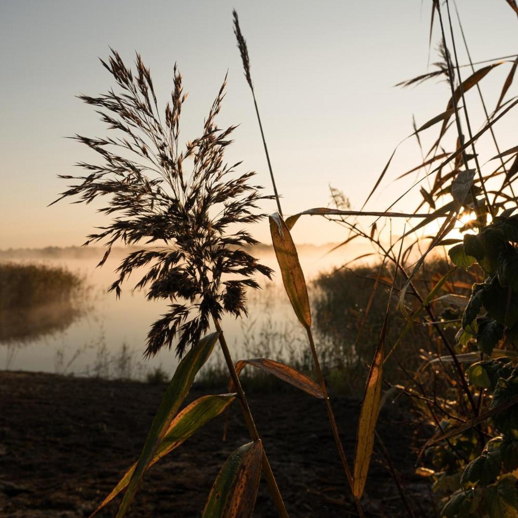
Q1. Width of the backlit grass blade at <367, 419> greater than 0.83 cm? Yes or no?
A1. yes

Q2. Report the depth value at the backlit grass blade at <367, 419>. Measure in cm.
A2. approx. 78.3 cm

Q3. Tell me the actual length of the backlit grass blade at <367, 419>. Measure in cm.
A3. approx. 21.3 cm

